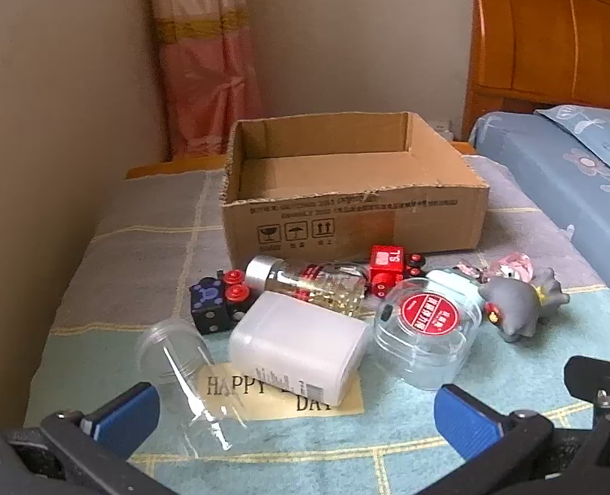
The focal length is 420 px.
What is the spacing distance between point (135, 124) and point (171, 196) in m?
0.396

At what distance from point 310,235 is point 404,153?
0.285m

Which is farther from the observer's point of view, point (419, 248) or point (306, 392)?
point (419, 248)

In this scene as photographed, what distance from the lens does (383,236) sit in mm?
388

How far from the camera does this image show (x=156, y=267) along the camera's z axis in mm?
408

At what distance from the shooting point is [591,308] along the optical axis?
342 mm

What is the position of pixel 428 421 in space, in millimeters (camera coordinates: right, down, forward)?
(86, 118, 264)

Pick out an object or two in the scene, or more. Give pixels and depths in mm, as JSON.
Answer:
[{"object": "white container", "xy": [297, 353], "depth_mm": 269}]

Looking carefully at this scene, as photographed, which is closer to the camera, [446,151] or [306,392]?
[306,392]

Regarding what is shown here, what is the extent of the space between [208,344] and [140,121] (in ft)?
2.250

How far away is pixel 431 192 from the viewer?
365mm

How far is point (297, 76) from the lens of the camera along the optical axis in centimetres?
126.9

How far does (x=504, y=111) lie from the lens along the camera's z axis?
1168mm

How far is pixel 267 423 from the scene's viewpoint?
26.8 centimetres

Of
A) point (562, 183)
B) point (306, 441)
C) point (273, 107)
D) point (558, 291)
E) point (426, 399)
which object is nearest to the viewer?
point (306, 441)

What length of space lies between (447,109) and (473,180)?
1.102 metres

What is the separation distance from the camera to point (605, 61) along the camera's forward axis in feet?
3.499

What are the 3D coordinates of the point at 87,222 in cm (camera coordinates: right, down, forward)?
(-32.4, -4.3, 57.2)
